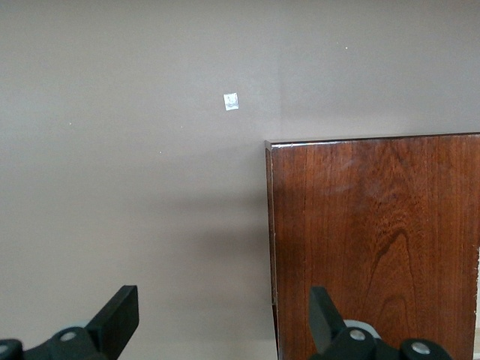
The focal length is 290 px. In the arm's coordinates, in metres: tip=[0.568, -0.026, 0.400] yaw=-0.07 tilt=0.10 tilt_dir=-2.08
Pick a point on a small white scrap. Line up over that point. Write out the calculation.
Small white scrap: pixel (230, 99)
Spot straight below the gripper: (246, 177)
Gap right in the image ≈ -0.026 m
Gap up in the image ≈ 0.147 m
Image right, in the arm's axes = (cos(yaw), sin(yaw)) = (cos(-0.07), sin(-0.07)) = (0.998, -0.070)
Image up, in the arm's axes = (-sin(yaw), cos(yaw)) = (0.070, 0.998)
Move = gap right × image right + gap up × image up = -0.026 × (0.998, -0.070) + 0.147 × (0.070, 0.998) = (-0.016, 0.149) m
New position = tip + move = (0.568, -0.026) + (-0.016, 0.149) = (0.552, 0.123) m
Length of the move = √((-0.016)² + 0.149²) = 0.150 m
Already lined up (within 0.02 m)? 0.150 ≥ 0.02, so no
